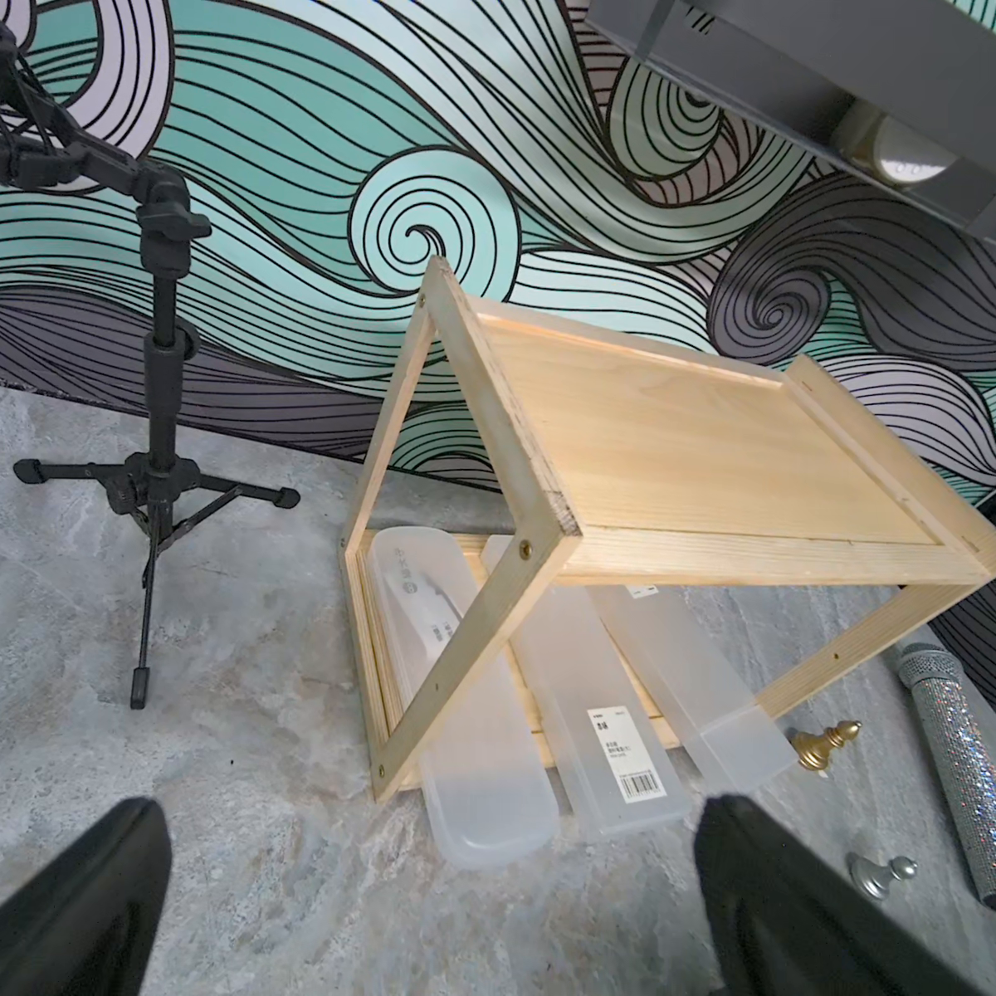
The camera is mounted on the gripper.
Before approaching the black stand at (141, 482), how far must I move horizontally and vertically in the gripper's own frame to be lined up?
Left by 17.4 centimeters, then down by 5.0 centimeters.
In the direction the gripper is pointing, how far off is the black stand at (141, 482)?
Roughly 24.2 centimeters.
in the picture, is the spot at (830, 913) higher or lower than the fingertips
Lower.
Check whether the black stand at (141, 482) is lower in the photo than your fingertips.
No.
